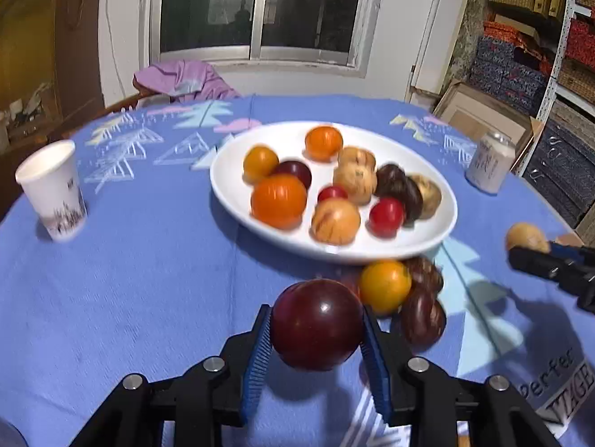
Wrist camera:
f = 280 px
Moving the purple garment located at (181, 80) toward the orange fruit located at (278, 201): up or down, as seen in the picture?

down

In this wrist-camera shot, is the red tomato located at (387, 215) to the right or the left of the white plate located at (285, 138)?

right

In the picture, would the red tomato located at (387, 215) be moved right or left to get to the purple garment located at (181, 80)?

left

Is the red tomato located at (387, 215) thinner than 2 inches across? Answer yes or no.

Yes

